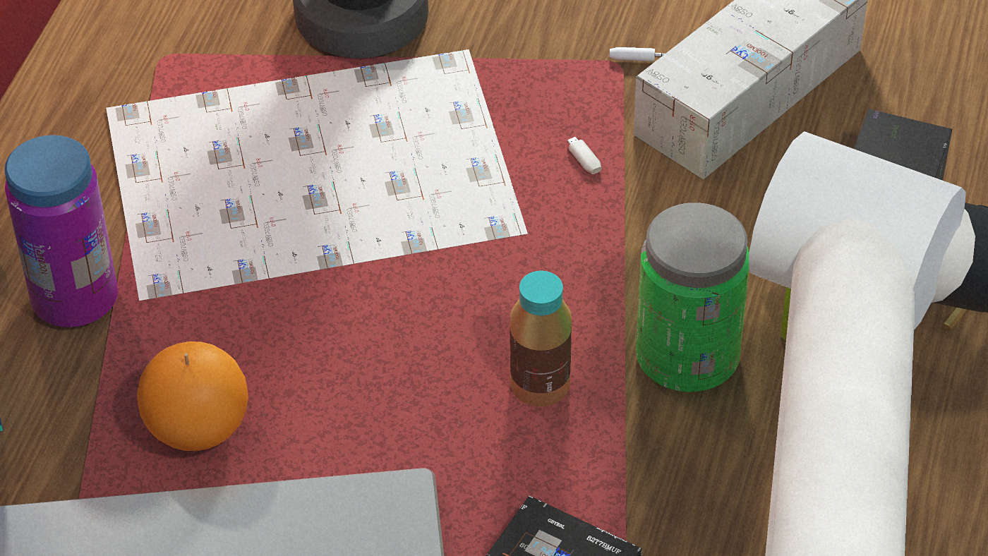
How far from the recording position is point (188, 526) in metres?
1.67

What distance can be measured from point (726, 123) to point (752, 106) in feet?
0.11

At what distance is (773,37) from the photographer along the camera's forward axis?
1.91 metres

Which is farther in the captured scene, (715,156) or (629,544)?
(715,156)

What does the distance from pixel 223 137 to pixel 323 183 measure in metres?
0.10

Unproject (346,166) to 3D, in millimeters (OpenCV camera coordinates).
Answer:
(-116, -87, 1909)

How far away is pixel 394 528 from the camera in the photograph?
166.4 cm

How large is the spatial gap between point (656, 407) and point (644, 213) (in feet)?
0.62

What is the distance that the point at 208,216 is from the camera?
1.87m

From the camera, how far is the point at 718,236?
1.69 m

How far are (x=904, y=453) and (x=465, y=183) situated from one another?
68.0 cm

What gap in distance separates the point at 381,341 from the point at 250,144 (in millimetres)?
231

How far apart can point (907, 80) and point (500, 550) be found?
58.3cm

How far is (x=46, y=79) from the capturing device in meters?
1.98

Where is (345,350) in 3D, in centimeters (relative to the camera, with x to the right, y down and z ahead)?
(-10.9, 5.3, 178.5)

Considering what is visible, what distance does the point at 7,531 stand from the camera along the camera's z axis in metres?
1.67

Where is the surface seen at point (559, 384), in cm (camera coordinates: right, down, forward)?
(4.7, 7.6, 173.8)

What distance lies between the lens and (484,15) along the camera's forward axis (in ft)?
6.65

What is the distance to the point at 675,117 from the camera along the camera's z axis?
1877 millimetres

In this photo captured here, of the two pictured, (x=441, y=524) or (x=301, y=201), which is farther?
(x=301, y=201)

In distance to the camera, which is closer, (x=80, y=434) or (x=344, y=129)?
(x=80, y=434)
